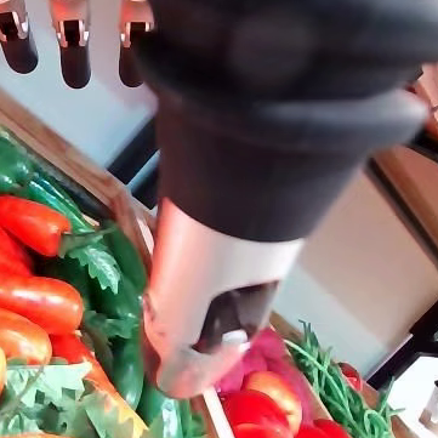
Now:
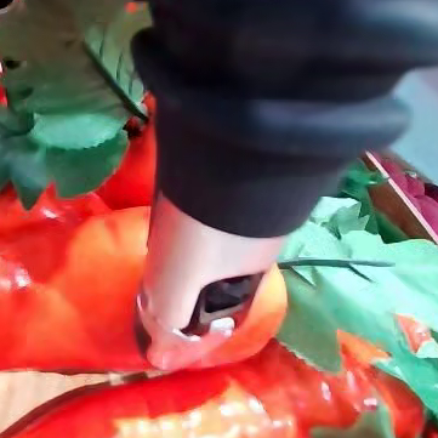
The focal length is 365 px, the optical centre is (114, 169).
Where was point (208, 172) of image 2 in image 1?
on the gripper
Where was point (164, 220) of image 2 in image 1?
moved
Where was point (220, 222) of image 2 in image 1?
on the gripper
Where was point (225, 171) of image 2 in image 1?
on the gripper
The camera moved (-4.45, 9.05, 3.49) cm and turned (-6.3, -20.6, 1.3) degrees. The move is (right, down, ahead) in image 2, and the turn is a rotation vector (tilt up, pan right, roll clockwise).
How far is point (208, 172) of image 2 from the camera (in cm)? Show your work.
In image 1: it moves with the camera, so can't triangulate
Estimated depth ≈ 5.9 cm
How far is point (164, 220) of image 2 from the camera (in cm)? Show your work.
In image 1: it moved, so can't triangulate
Estimated depth ≈ 7.0 cm
